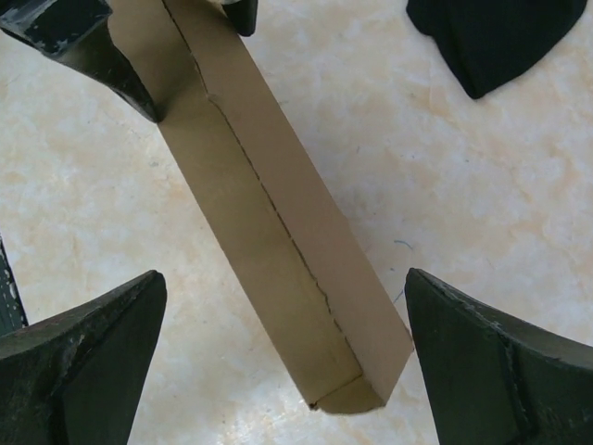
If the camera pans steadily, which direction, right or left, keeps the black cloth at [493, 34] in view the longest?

right

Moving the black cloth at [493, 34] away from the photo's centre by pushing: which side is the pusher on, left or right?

left

